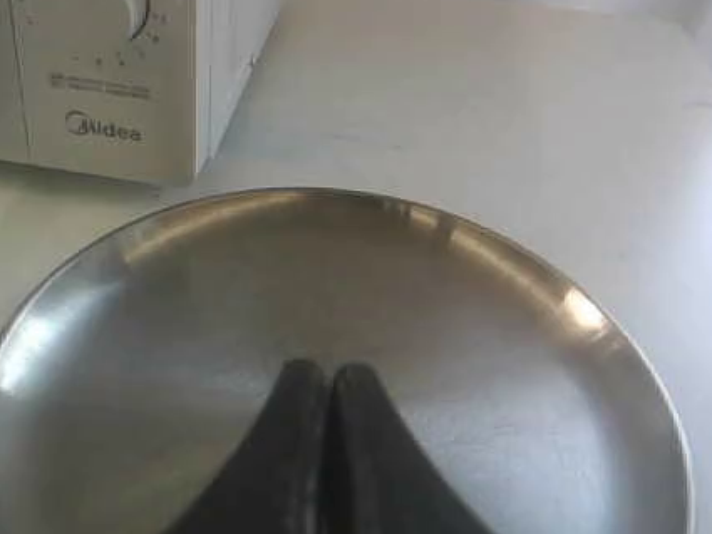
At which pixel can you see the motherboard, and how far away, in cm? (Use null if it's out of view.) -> null
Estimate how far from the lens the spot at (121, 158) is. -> 40.1 cm
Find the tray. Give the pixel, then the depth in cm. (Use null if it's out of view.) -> (552, 342), 35.8 cm
